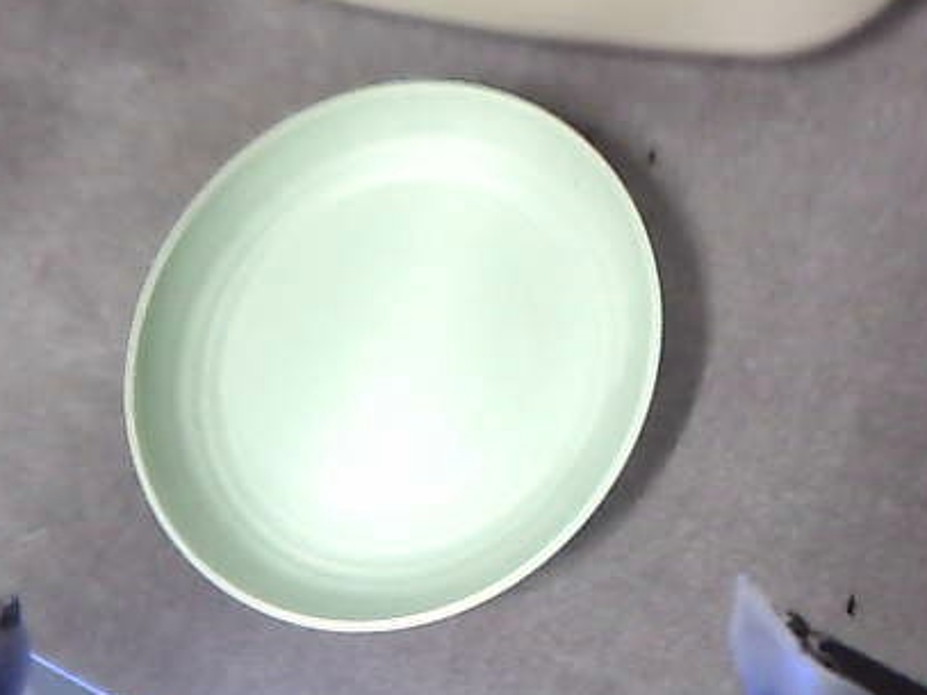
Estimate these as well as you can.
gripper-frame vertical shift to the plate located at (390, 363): Down: 0.04 m.
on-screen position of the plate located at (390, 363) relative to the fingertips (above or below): Above.
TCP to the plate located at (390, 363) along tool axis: 0.25 m.
